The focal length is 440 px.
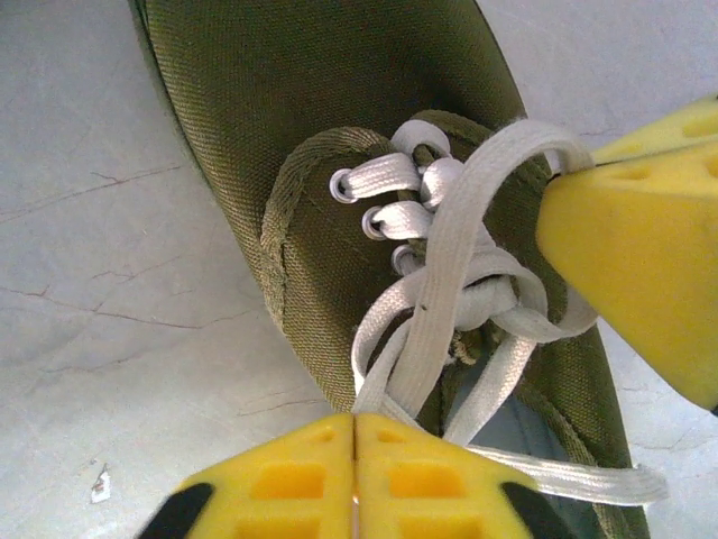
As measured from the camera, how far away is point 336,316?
0.102 metres

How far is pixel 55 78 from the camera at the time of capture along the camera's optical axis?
5.02 inches

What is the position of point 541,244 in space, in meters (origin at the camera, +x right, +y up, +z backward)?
(0.037, 0.005, -0.085)

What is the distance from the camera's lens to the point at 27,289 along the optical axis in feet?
0.411

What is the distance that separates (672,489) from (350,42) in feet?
0.779

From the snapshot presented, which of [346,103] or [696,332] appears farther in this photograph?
[346,103]

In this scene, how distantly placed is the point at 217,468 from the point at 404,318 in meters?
0.049

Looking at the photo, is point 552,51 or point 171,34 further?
point 552,51

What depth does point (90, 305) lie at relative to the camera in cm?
13.0

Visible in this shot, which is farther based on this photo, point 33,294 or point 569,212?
point 33,294

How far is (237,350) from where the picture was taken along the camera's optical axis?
0.143 m

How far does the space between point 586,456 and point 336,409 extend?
0.075 metres

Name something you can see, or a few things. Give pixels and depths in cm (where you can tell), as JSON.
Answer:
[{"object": "olive canvas shoe", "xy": [314, 90], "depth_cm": 11.1}, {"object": "pale flat lace", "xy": [449, 224]}]

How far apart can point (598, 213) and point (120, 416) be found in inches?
5.41

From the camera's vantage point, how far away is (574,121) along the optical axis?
0.609 ft

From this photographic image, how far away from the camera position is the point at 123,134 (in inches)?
5.24

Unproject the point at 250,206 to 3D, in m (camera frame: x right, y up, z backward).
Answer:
(-0.024, 0.015, -0.102)

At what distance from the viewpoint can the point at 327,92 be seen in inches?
4.42
